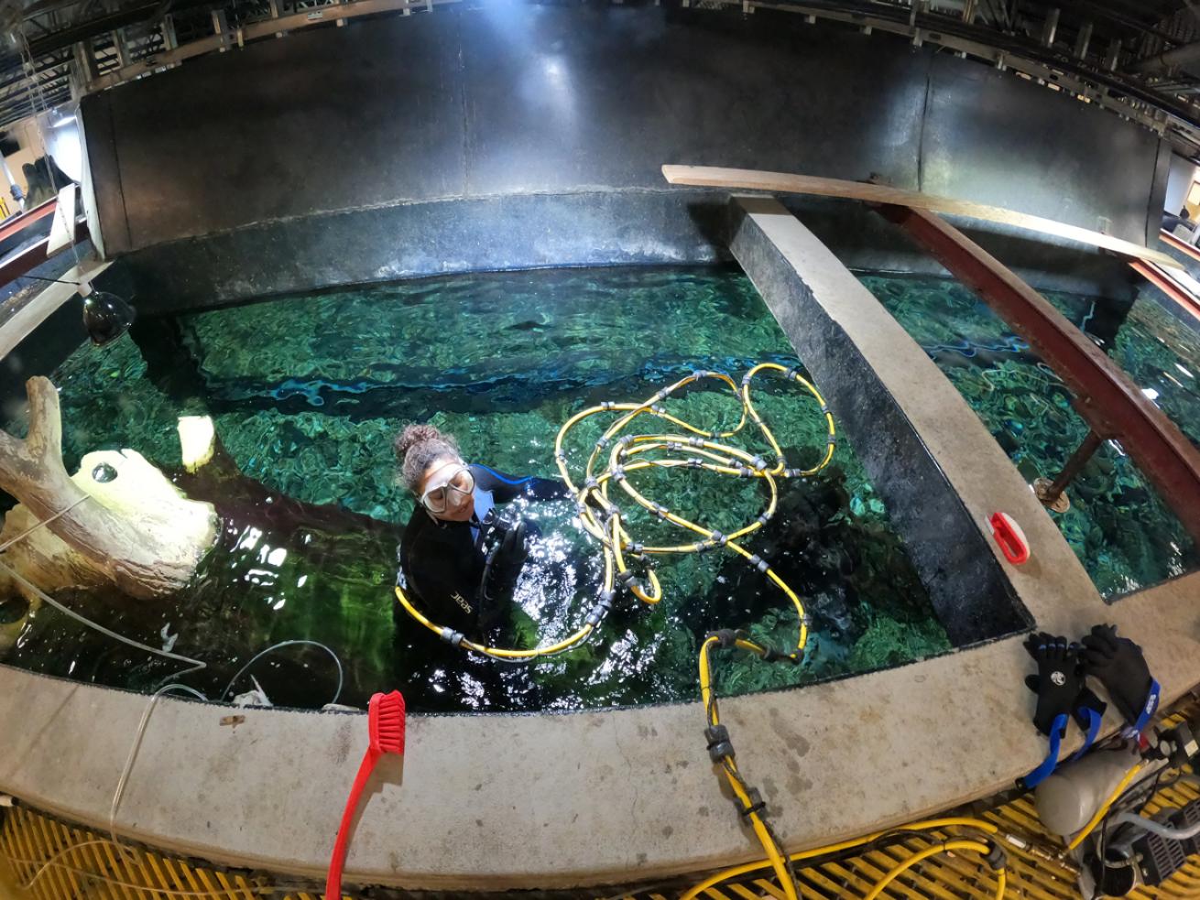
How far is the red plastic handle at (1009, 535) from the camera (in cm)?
244.1
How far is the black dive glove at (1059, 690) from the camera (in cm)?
205.5
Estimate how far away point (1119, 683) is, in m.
2.047
